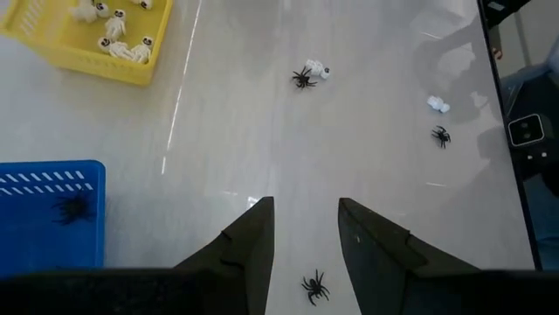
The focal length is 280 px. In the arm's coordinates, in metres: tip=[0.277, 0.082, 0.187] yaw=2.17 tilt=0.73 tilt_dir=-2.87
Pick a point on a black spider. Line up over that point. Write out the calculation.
Black spider: at (75, 207)
Going straight down, the gripper lands at: (238, 239)
Error right in the picture ≈ -0.146 m
Error up in the picture ≈ 0.022 m
Picture right, in the arm's axes = (cos(yaw), sin(yaw)) = (cos(2.17), sin(2.17)) = (-0.564, 0.826)
Picture up, in the arm's axes = (-sin(yaw), cos(yaw)) = (-0.826, -0.564)
Move = error right × picture right + error up × picture up = -0.146 × (-0.564, 0.826) + 0.022 × (-0.826, -0.564) = (0.064, -0.133) m
Goal = tip + move = (0.277, 0.082) + (0.064, -0.133) = (0.341, -0.051) m
Length of the move = √(0.064² + (-0.133)²) = 0.148 m
Lined up to begin with (within 0.02 m)? 0.148 ≥ 0.02, so no
